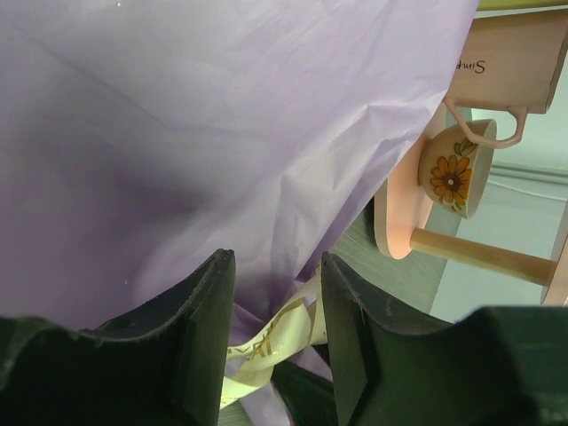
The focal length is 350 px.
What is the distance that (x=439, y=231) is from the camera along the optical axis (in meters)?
0.718

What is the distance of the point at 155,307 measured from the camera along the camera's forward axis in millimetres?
85

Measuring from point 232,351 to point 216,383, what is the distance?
0.067 meters

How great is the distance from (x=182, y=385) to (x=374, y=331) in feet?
0.133

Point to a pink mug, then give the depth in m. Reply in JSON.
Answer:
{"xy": [509, 61], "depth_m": 0.283}

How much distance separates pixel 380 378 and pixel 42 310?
0.144m

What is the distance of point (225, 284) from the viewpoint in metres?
0.124

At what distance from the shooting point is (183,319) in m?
0.076

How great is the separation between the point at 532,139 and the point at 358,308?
2.854ft

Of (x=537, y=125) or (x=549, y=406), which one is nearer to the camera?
(x=549, y=406)

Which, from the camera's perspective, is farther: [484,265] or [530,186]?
[530,186]

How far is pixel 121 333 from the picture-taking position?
2.53 inches

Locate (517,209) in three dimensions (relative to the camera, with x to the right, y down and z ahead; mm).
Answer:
(578, -12, 856)

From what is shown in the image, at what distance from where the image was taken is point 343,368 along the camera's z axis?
9.8 cm

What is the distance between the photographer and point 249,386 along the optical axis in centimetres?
17.5

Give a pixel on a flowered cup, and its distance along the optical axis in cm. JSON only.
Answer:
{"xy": [458, 172], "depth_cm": 36.1}

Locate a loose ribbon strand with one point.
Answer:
[265, 342]

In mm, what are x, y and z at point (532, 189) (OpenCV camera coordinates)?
(615, -63, 857)

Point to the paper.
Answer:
(204, 133)

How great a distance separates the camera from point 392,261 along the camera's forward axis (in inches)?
20.26

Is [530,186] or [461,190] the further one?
[530,186]
